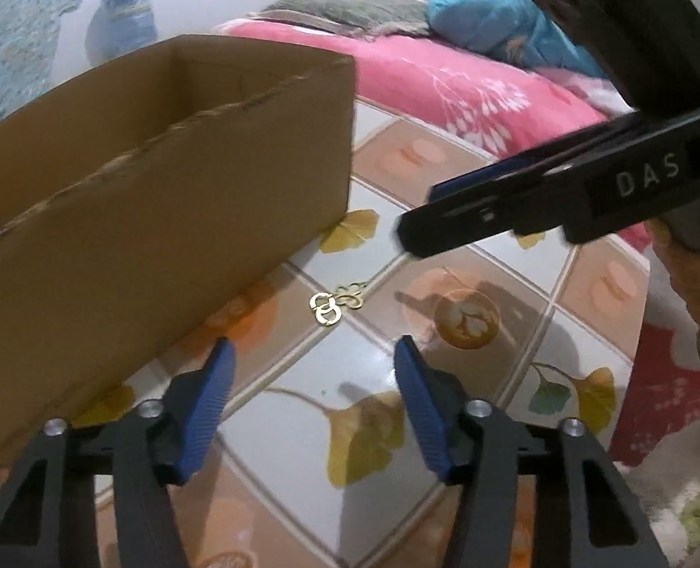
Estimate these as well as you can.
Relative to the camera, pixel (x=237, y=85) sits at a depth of 22.5 centimetres.
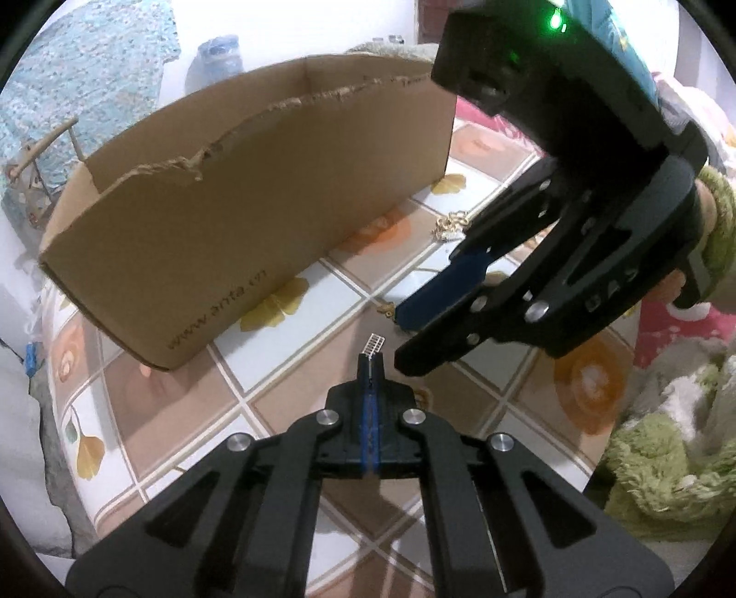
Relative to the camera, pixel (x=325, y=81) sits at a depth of 27.2 centimetres.
